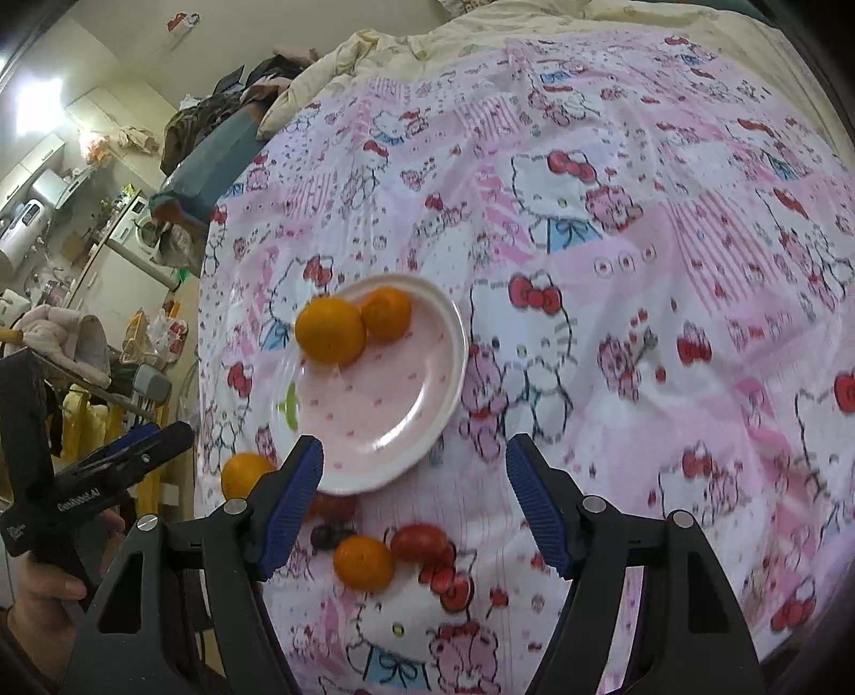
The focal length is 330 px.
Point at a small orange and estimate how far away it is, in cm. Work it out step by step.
Location: (385, 313)
Opposite edges: (360, 315), (411, 315)
Span in pixels = 411 - 360 = 51 px
Physical span: about 4.4 cm
Depth = focal length * physical span / span in pixels = 330 * 4.4 / 51 = 28.5 cm
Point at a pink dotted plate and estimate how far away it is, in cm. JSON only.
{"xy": [385, 399], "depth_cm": 27.1}
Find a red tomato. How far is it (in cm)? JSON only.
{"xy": [421, 542], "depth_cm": 18.5}
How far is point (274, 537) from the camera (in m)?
0.068
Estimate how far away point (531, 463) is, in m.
0.094
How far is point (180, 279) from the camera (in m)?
2.211
